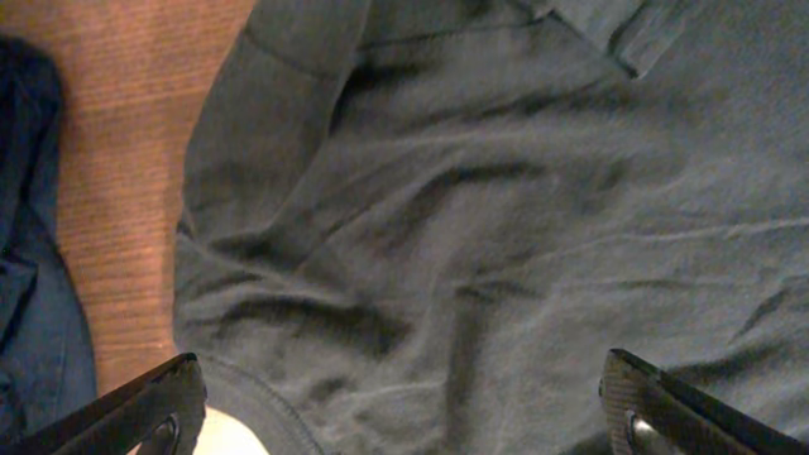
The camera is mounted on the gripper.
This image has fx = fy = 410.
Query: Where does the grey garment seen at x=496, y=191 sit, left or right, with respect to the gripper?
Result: Should be right.
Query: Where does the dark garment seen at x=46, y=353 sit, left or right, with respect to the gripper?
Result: Should be left.
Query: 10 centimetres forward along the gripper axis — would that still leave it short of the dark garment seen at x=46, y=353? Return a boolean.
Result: False
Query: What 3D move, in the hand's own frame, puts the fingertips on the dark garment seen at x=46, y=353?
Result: It's 14.9 centimetres left, 4.9 centimetres down and 5.8 centimetres forward.
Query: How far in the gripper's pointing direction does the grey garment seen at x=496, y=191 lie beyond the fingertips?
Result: 7.9 centimetres forward.
